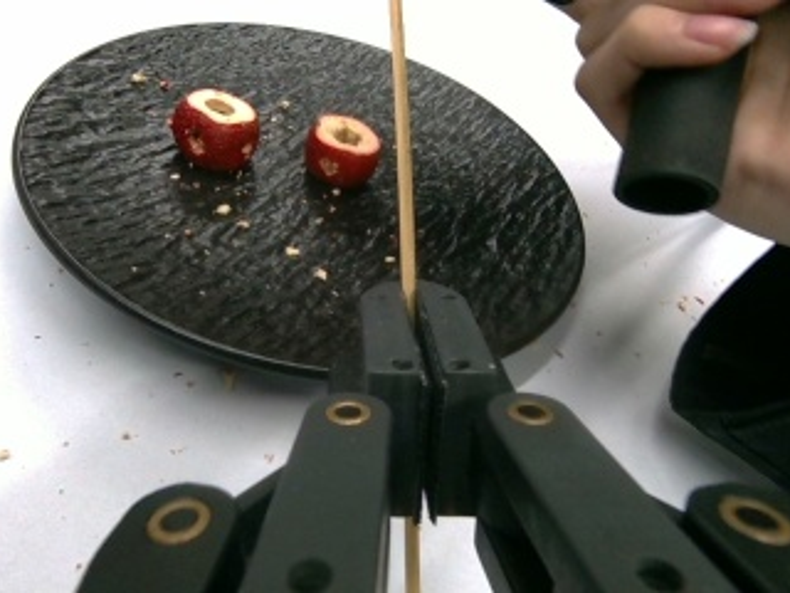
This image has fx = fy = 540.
Say the depth of the red slice at column 213, row 117. Roughly is fine.
Answer: 186 millimetres
Guess how far the black plate at column 201, row 275 is from the lens. Roughly is fine.
Answer: 158 millimetres
Width of the red slice at column 213, row 117 please. Roughly is fine.
Answer: 30 millimetres
